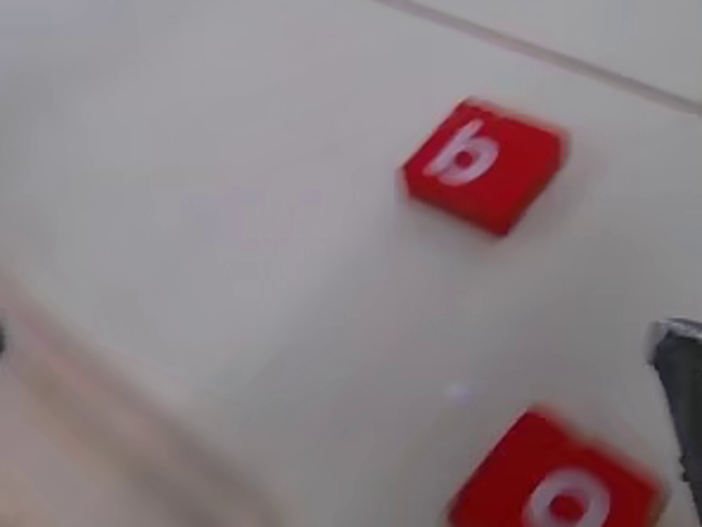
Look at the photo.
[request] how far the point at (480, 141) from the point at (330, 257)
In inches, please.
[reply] 1.8 inches
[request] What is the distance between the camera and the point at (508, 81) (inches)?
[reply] 9.8 inches
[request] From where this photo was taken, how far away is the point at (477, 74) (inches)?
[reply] 9.9 inches
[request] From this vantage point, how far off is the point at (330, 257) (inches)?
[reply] 8.7 inches
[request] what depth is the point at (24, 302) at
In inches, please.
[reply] 9.0 inches
